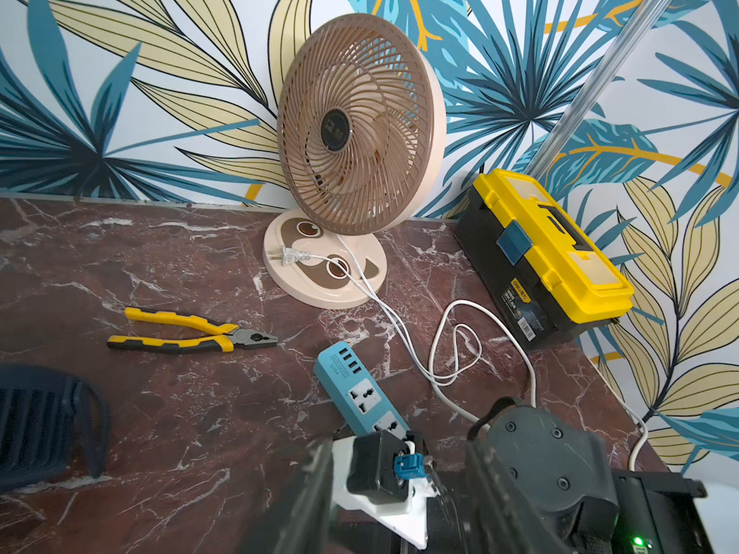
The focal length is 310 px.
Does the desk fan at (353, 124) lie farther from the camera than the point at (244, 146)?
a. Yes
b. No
b
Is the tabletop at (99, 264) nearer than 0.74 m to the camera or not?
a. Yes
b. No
a
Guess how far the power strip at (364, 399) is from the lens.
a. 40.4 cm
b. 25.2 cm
a
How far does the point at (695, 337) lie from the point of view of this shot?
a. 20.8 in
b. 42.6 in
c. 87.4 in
a
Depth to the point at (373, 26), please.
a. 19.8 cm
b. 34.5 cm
b
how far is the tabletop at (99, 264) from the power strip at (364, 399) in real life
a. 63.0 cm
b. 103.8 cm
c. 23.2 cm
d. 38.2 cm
d
